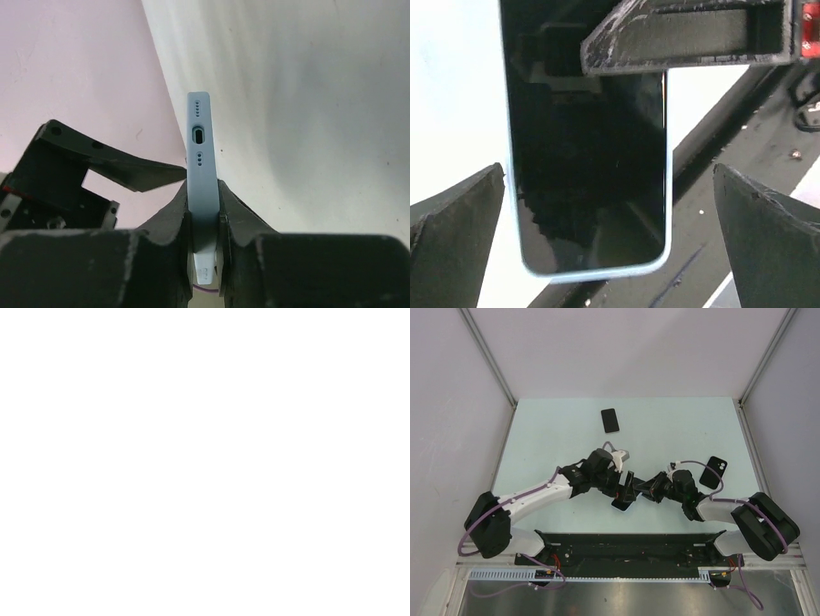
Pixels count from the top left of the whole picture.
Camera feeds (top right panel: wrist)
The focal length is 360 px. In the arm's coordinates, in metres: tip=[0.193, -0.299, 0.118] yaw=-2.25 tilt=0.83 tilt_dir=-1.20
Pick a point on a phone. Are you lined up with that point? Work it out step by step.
Phone: pixel (582, 182)
Spot straight below the gripper: (594, 165)
Error right in the image ≈ -0.005 m
Error up in the image ≈ -0.008 m
Image right, in the arm's axes = (cos(yaw), sin(yaw)) = (cos(-2.25), sin(-2.25)) = (-0.628, -0.778)
Image up, in the arm's axes = (-sin(yaw), cos(yaw)) = (0.778, -0.628)
Move = error right * image right + error up * image up = -0.005 * (-0.628, -0.778) + (-0.008) * (0.778, -0.628) = (-0.003, 0.009) m
New position = tip + move = (0.193, -0.299) + (-0.003, 0.009) = (0.190, -0.290) m
Distance to move = sqrt((-0.003)^2 + 0.009^2) = 0.009 m
Lined up (within 0.02 m)? 0.009 < 0.02, so yes
